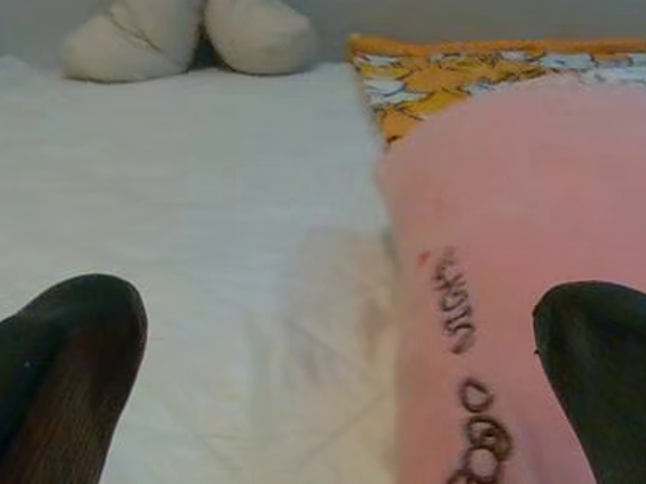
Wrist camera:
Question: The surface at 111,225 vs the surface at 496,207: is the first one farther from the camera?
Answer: Yep

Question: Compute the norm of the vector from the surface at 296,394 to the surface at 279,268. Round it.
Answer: 6 inches

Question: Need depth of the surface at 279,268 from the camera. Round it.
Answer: 20 inches

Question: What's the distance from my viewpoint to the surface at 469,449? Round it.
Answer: 9 inches

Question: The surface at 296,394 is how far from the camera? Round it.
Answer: 15 inches

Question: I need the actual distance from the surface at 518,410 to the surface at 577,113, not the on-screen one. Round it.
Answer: 8 inches

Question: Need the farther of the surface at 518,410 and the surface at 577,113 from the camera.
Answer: The surface at 577,113

